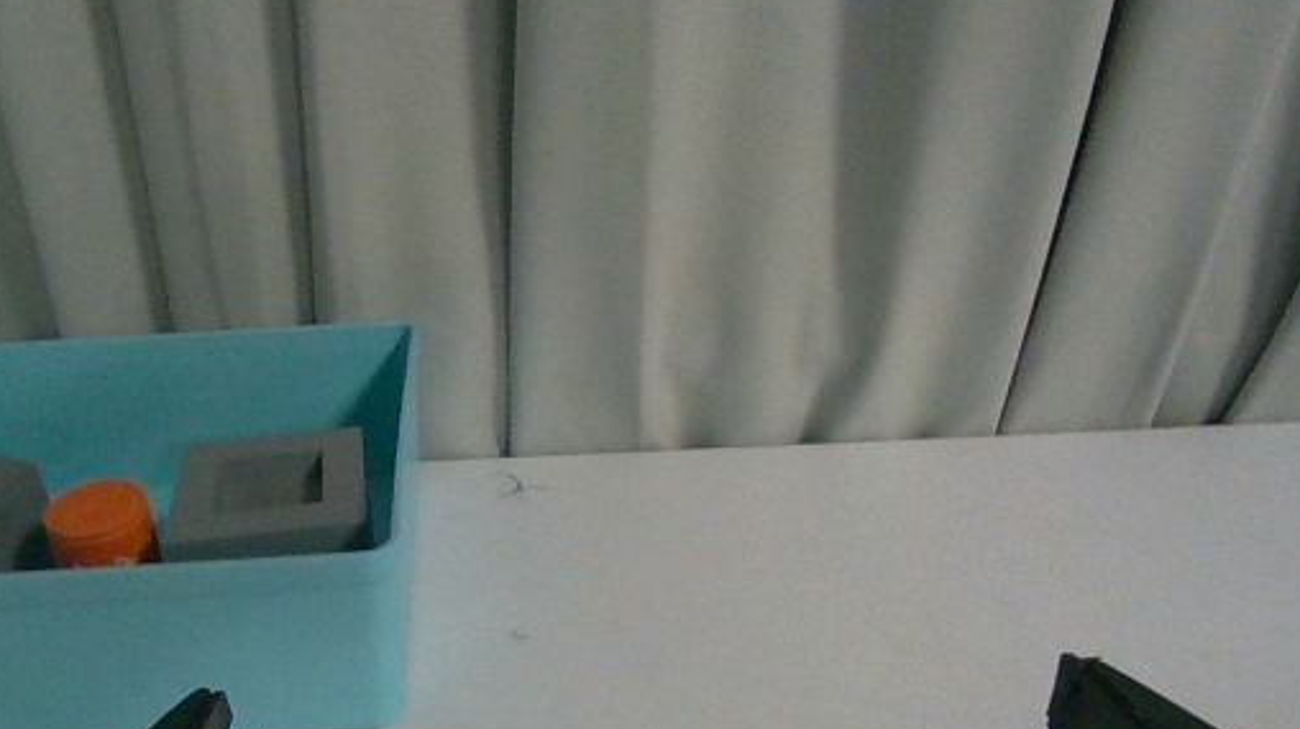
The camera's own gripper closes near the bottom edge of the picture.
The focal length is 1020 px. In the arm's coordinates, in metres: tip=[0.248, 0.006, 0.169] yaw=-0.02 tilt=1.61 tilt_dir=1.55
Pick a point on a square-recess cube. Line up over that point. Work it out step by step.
Square-recess cube: pixel (264, 494)
Going straight down, the gripper lands: below the image
Error right in the image ≈ -0.135 m
Error up in the image ≈ 0.345 m
Image right, in the arm's axes = (cos(yaw), sin(yaw)) = (cos(-0.02), sin(-0.02)) = (1.000, -0.020)
Image up, in the arm's axes = (-sin(yaw), cos(yaw)) = (0.020, 1.000)
Move = error right · image right + error up · image up = -0.135 · (1.000, -0.020) + 0.345 · (0.020, 1.000) = (-0.128, 0.348) m
Target = tip + move = (0.248, 0.006) + (-0.128, 0.348) = (0.120, 0.354) m
Distance to move = √((-0.128)² + 0.348²) = 0.371 m
Lined up to begin with (within 0.02 m)? 0.371 ≥ 0.02, so no
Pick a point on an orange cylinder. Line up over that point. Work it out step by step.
Orange cylinder: pixel (98, 523)
Going straight down, the gripper lands: below the image
Error right in the image ≈ -0.204 m
Error up in the image ≈ 0.317 m
Image right, in the arm's axes = (cos(yaw), sin(yaw)) = (cos(-0.02), sin(-0.02)) = (1.000, -0.020)
Image up, in the arm's axes = (-sin(yaw), cos(yaw)) = (0.020, 1.000)
Move = error right · image right + error up · image up = -0.204 · (1.000, -0.020) + 0.317 · (0.020, 1.000) = (-0.198, 0.321) m
Target = tip + move = (0.248, 0.006) + (-0.198, 0.321) = (0.050, 0.327) m
Distance to move = √((-0.198)² + 0.321²) = 0.377 m
Lined up to begin with (within 0.02 m)? 0.377 ≥ 0.02, so no
